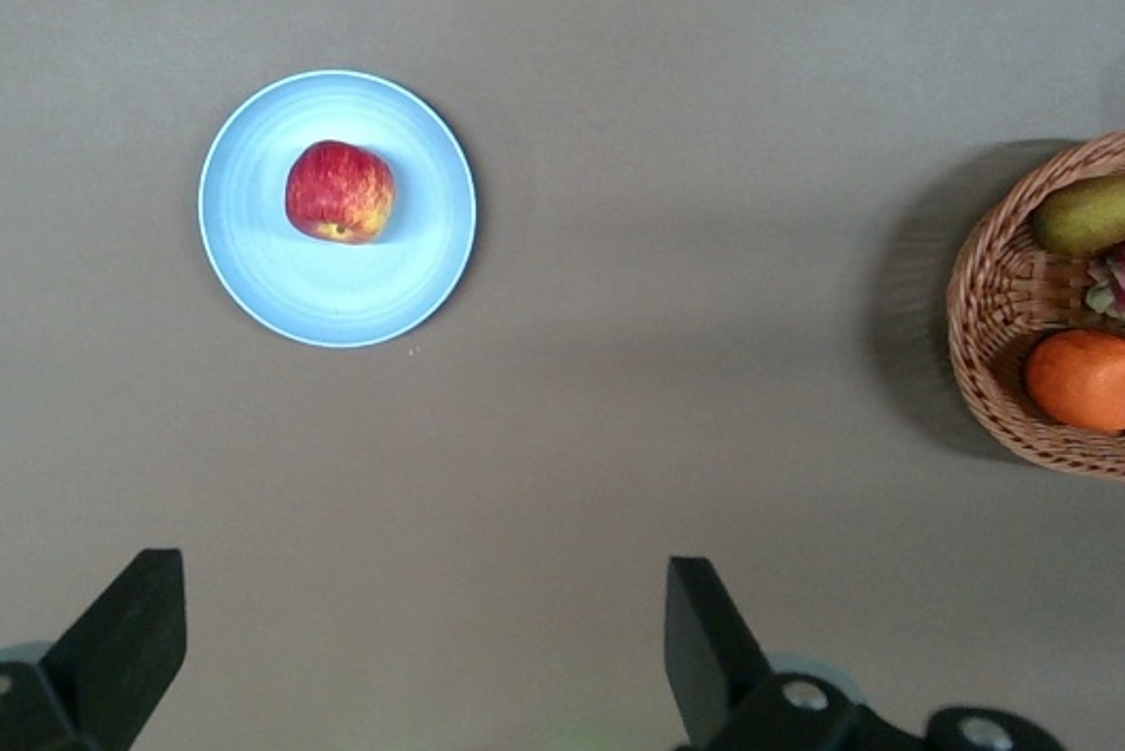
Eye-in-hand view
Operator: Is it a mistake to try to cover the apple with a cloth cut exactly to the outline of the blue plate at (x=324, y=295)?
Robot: no
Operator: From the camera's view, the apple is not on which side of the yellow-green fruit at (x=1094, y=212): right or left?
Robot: right
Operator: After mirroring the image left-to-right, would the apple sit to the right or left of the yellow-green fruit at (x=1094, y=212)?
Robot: right
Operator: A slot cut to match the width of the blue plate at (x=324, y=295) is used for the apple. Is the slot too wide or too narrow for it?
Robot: too wide
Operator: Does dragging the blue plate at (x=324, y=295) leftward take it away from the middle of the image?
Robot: yes
